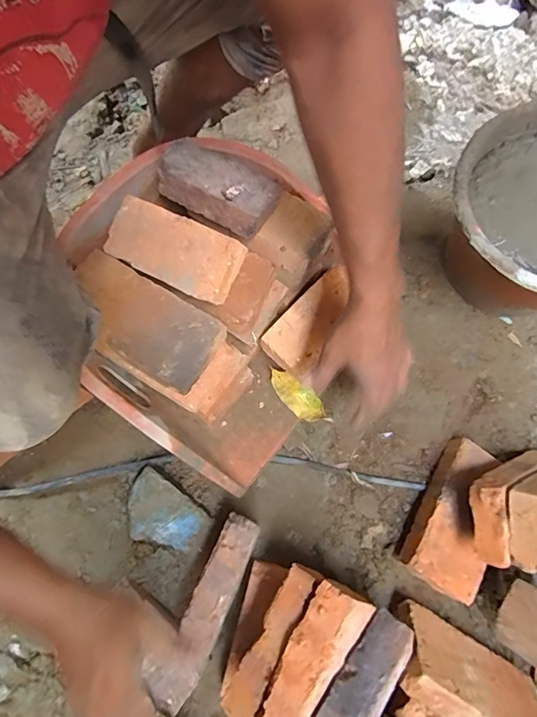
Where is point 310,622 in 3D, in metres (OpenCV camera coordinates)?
(0.042, 0.269, 0.439)

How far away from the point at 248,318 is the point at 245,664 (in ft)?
1.256

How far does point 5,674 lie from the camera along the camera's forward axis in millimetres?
541

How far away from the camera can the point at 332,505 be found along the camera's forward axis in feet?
2.046

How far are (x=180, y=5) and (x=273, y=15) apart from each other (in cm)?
15.5

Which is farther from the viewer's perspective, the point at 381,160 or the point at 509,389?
the point at 509,389

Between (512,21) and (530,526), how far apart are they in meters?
1.107

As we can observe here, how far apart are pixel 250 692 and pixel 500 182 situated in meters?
0.659

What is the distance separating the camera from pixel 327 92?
1.061 feet

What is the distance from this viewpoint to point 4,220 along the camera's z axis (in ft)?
1.111

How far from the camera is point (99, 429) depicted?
0.638 m

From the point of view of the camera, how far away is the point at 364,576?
0.592 m

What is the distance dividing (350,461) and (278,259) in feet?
1.045

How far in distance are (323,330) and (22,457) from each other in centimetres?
47.2

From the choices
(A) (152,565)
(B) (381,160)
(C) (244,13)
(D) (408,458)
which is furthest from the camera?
(D) (408,458)

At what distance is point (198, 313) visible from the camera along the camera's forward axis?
20.02 inches

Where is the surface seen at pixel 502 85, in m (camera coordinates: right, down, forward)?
(0.498, -0.583, 0.905)

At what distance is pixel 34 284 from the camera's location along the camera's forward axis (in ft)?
1.066

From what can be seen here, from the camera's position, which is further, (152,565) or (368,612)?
(152,565)

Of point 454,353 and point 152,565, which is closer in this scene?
point 152,565

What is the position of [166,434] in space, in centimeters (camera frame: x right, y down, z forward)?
(-13.4, 9.9, 55.4)

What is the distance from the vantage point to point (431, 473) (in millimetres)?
645

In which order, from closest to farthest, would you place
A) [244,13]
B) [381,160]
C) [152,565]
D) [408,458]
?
[381,160] → [244,13] → [152,565] → [408,458]
